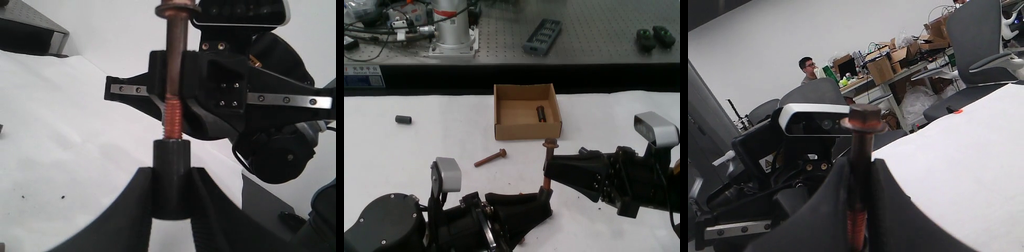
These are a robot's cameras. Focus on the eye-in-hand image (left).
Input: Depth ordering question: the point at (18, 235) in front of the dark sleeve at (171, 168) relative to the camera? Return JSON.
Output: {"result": false}
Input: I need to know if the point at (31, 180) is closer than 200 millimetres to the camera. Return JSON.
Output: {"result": false}
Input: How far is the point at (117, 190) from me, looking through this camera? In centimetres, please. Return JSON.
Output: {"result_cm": 36.0}
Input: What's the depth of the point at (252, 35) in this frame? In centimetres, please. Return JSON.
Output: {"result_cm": 18.4}
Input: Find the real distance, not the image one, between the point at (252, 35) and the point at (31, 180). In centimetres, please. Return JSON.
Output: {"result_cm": 27.6}
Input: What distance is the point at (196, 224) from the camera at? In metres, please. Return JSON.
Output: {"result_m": 0.098}
